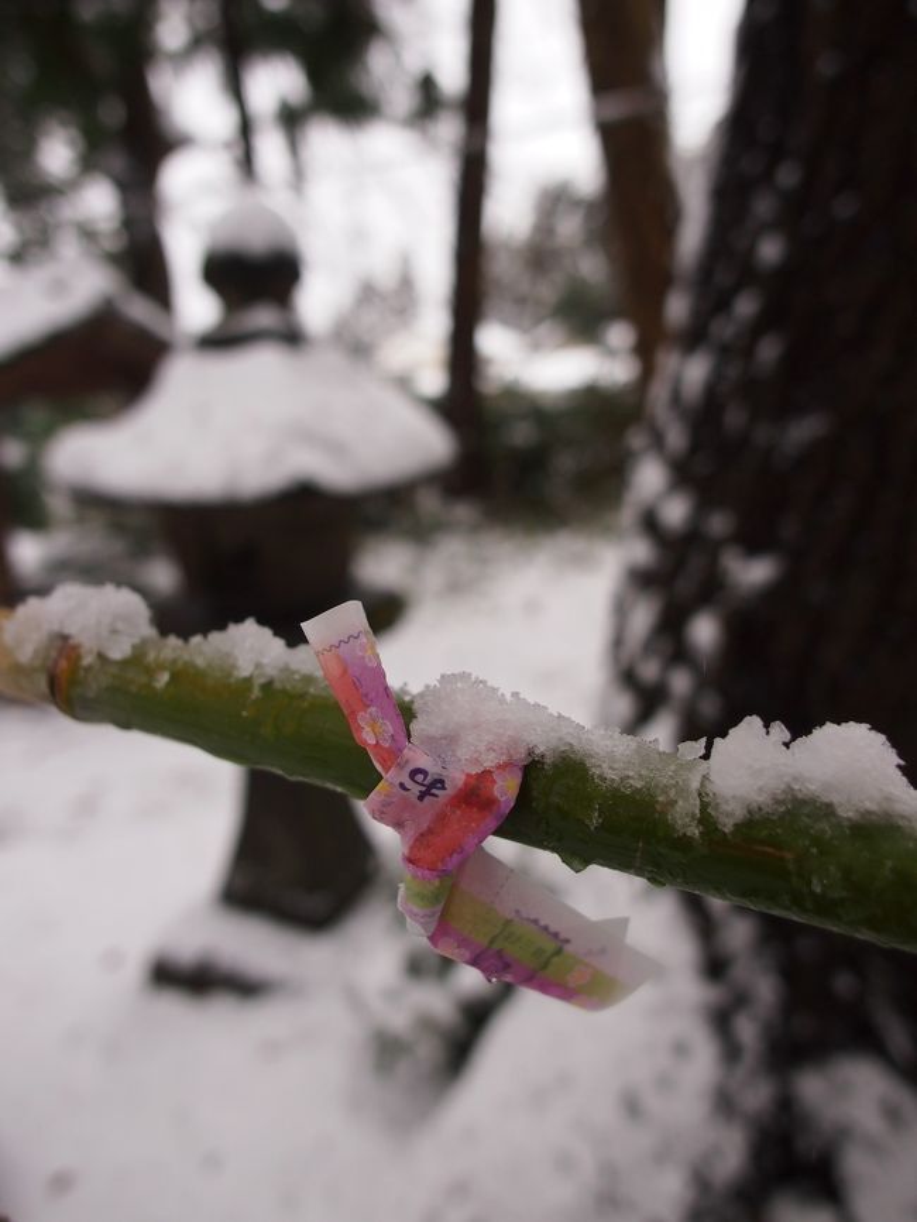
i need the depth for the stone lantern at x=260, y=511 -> 186 centimeters
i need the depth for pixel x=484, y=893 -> 67 centimeters
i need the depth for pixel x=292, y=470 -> 170 centimeters
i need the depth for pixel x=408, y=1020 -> 180 centimeters
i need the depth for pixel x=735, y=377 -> 138 centimeters
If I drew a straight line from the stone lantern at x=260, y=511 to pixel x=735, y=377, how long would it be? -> 103 centimeters
